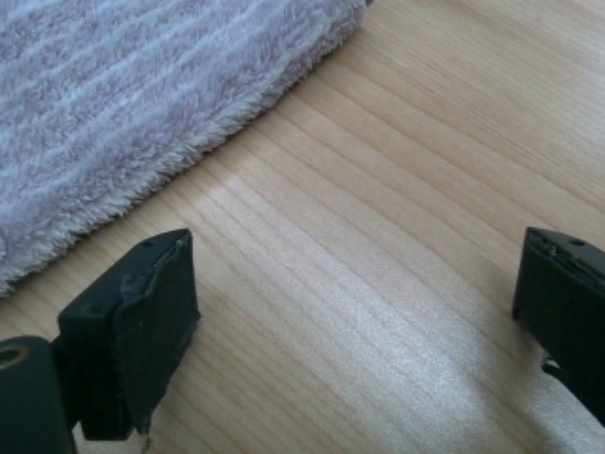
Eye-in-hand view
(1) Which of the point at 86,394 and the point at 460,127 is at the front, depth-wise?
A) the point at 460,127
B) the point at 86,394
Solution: B)
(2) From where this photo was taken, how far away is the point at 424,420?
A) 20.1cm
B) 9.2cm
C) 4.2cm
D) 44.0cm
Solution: B)
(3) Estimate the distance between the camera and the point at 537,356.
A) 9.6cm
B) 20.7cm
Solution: A)
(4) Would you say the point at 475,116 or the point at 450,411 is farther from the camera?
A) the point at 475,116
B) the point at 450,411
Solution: A)
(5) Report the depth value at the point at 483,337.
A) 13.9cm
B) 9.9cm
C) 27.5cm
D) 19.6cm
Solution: B)
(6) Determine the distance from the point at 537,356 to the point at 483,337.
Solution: 1.3cm.
